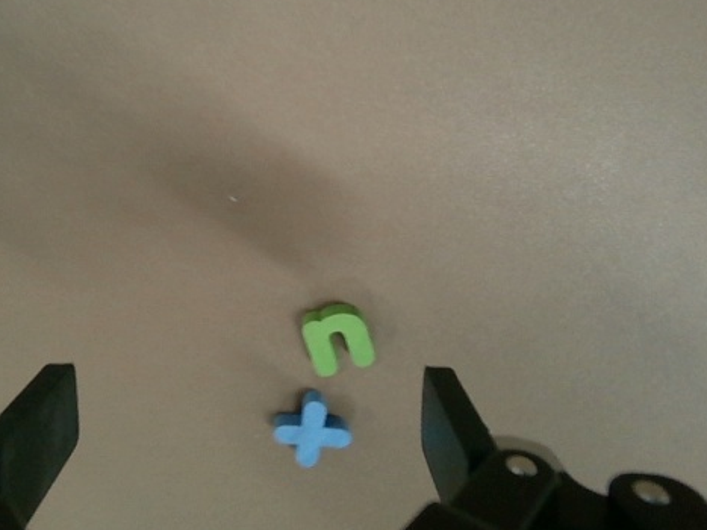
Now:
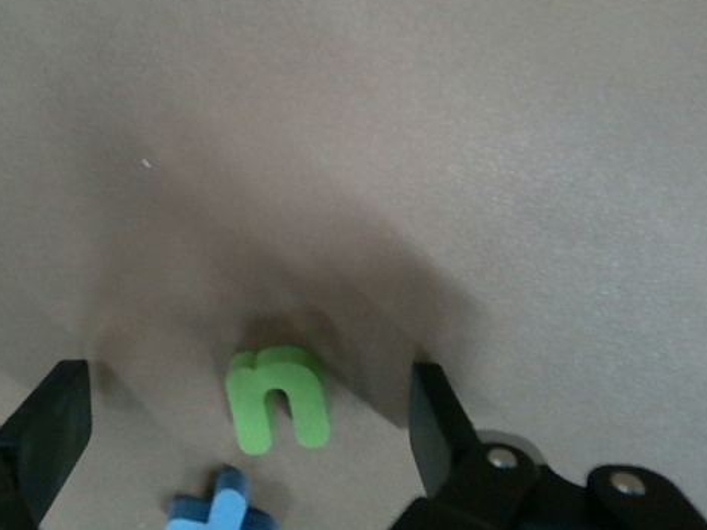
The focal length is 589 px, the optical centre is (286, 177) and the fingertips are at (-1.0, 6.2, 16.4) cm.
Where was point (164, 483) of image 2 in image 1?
[267, 404]
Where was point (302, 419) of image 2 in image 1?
[355, 349]
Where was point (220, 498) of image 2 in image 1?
[307, 409]
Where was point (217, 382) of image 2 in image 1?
[296, 331]
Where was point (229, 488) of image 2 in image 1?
[313, 401]
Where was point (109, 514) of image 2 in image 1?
[232, 430]
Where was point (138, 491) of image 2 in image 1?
[249, 411]
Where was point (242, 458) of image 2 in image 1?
[319, 380]
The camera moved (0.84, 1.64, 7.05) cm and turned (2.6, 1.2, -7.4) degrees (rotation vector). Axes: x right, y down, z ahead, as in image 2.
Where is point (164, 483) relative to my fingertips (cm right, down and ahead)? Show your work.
Match in image 1: (267, 404)
Lens distortion: small
Without the rotation = (267, 404) rotated by (-2.6, -1.2, 7.4) degrees = (223, 430)
Disparity in x = 223 - 164 = 59 px
Pixels from centre = 223 - 286 = -63 px
Depth = (focal length * move right - pixels from centre * move ahead) / disparity = (589 * 0.84 - (-63) * 7.05) / 59 = (494.76 - (-444.15)) / 59 = 938.91 / 59 = 15.9 cm
Right of the camera = (x - centre x) * depth / focal length = (164 - 286) * 15.9 / 589 = -3.3 cm
Down from the camera = (y - centre y) * depth / focal length = (483 - 177) * 15.9 / 589 = 8.3 cm
From the fingertips = (right, down, depth) - fingertips = (-3.3, 8.3, 15.9) - (-1.0, 6.2, 16.4) = (-2.3, 2.1, -0.5) cm
Would the fingertips close on that exact spot? no
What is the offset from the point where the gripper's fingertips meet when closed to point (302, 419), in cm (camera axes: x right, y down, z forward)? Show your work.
Match in image 1: (355, 349)
Lens distortion: small
Without the rotation = (355, 349) rotated by (-2.6, -1.2, 7.4) degrees = (319, 385)
Disparity in y = 385 - 419 = -34 px
Pixels from centre = 385 - 177 = 208 px
Depth = (focal length * move down - pixels from centre * move ahead) / disparity = (589 * 1.64 - 208 * 7.05) / (-34) = (965.96 - 1466.4) / (-34) = -500.44 / (-34) = 14.7 cm
Right of the camera = (x - centre x) * depth / focal length = (302 - 286) * 14.7 / 589 = 0.4 cm
Down from the camera = (y - centre y) * depth / focal length = (419 - 177) * 14.7 / 589 = 6.0 cm
From the fingertips = (right, down, depth) - fingertips = (0.4, 6.0, 14.7) - (-1.0, 6.2, 16.4) = (1.4, -0.2, -1.7) cm
Would the fingertips close on that exact spot? yes
